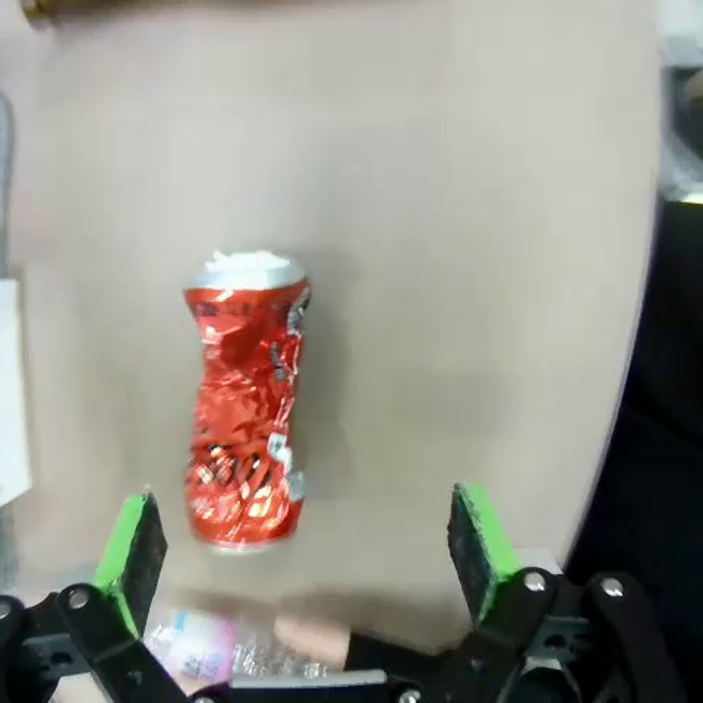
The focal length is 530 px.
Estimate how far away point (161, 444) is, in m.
0.258
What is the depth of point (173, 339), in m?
0.245
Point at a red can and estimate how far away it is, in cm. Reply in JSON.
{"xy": [243, 441], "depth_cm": 21.8}
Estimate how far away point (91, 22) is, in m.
0.205
